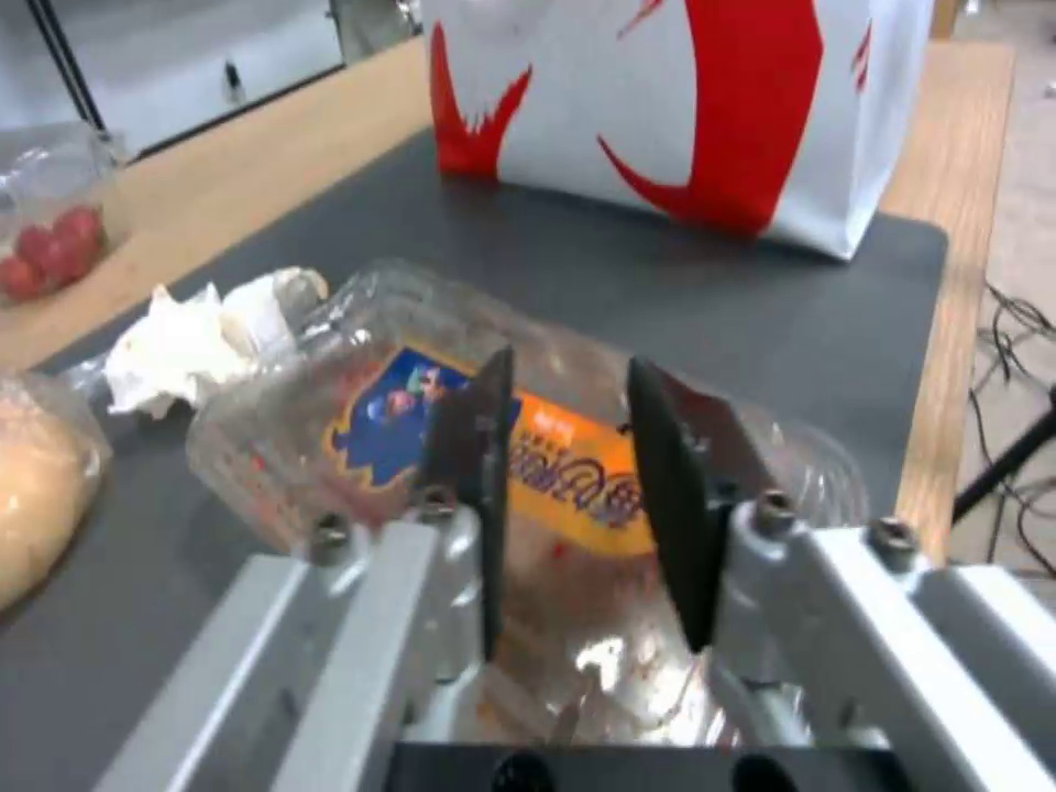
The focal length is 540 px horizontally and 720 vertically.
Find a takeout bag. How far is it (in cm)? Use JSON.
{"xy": [743, 117], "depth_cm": 25.2}
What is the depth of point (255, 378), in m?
0.228
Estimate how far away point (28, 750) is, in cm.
16.0
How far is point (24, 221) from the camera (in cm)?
34.1
